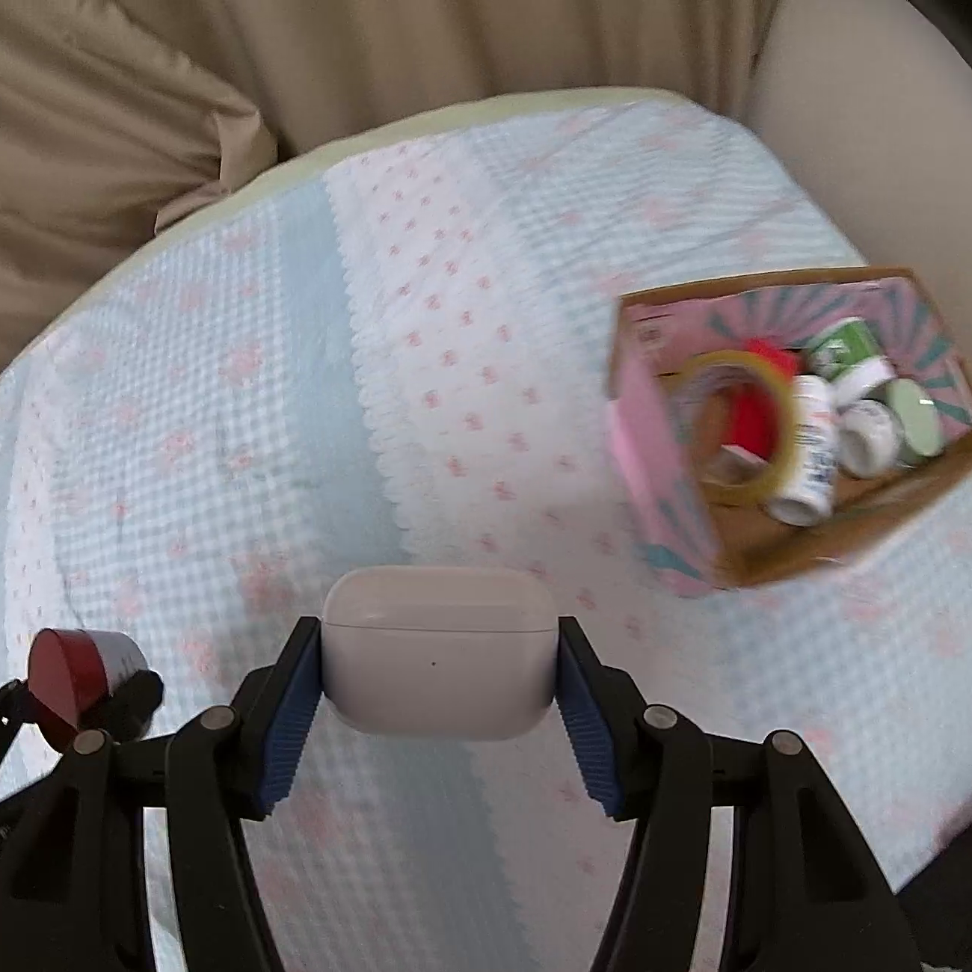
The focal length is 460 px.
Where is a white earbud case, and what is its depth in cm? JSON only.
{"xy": [439, 659], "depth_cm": 9.1}
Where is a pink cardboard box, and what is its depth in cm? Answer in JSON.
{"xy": [665, 479], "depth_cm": 22.5}
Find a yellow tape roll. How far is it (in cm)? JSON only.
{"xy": [733, 419], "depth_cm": 25.4}
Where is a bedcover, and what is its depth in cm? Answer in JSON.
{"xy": [284, 419], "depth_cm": 36.3}
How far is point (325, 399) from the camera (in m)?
0.36
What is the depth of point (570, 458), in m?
0.30
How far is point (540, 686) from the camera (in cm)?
9.2
